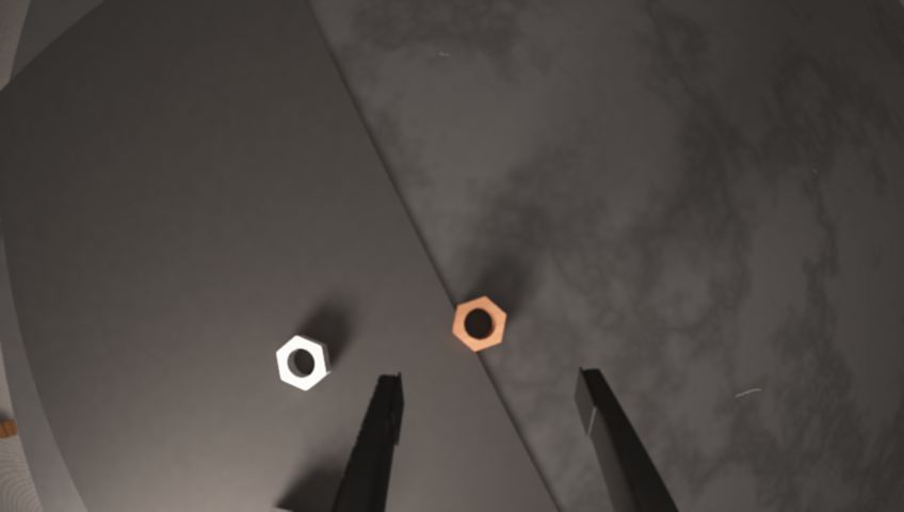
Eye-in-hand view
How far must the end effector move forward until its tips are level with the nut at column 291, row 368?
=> Approx. 2 centimeters.
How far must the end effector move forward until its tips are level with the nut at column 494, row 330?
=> Approx. 3 centimeters.
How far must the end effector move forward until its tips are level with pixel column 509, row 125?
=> Approx. 9 centimeters.
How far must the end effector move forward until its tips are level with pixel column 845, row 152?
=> Approx. 11 centimeters.
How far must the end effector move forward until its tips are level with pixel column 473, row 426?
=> Approx. 2 centimeters.
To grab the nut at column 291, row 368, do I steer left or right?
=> left
